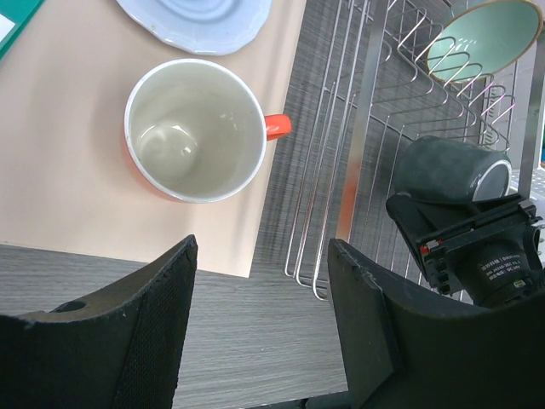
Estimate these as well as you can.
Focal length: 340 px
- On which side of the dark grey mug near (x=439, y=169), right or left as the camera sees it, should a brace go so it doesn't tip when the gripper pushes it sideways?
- right
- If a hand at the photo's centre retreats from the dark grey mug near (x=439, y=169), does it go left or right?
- left
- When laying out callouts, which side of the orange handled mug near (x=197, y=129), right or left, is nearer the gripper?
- right
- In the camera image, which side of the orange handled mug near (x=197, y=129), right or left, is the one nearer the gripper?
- right
